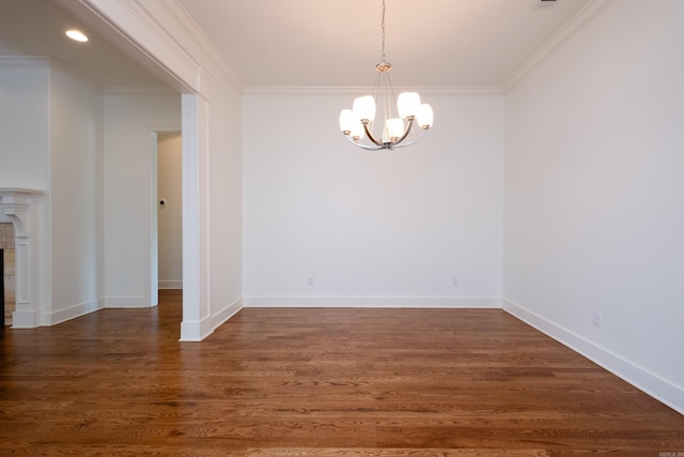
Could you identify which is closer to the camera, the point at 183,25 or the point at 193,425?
the point at 193,425

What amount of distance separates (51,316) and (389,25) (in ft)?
15.6

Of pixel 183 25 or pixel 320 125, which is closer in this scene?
pixel 183 25

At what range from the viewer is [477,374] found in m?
2.46

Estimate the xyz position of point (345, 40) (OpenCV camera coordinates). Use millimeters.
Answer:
(37, -1865, 3189)

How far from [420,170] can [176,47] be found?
3.12m

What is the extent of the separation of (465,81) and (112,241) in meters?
5.19

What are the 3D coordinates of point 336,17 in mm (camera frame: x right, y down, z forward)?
(-52, -1860, 2842)

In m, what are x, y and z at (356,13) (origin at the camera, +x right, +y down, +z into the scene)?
(0.12, -1.85, 2.77)

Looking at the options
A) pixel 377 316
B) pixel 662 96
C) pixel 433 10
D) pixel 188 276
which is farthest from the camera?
pixel 377 316

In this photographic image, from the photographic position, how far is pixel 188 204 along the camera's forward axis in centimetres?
321

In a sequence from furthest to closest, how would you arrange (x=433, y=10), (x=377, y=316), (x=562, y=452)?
(x=377, y=316), (x=433, y=10), (x=562, y=452)

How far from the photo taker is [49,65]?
3.59m

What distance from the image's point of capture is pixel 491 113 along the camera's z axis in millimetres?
4418

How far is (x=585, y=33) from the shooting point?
9.26 ft

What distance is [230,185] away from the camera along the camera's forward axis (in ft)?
13.2

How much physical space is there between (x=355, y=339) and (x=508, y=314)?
7.27ft

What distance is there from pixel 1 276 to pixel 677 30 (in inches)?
250

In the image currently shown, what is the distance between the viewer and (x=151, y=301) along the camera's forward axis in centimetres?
448

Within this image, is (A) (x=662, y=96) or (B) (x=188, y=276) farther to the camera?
(B) (x=188, y=276)

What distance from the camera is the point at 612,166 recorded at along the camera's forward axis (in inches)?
99.6

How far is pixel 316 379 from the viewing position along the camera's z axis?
2.37 m

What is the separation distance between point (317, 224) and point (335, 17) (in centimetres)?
244
